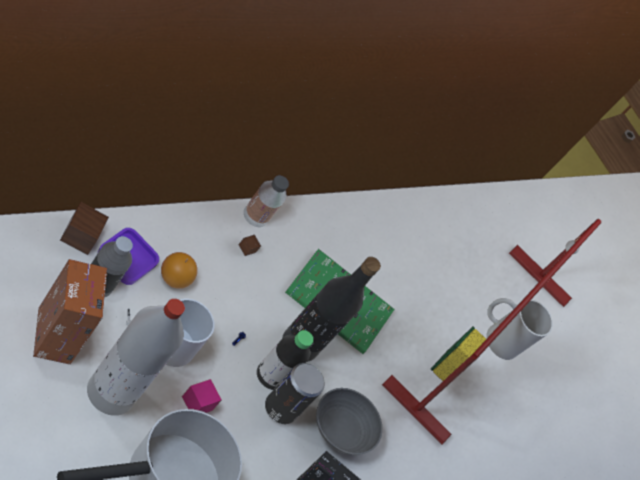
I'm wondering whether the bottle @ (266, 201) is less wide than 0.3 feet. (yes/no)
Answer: yes
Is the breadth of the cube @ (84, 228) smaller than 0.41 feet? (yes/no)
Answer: yes
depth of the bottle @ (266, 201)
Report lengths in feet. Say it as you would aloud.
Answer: ten feet
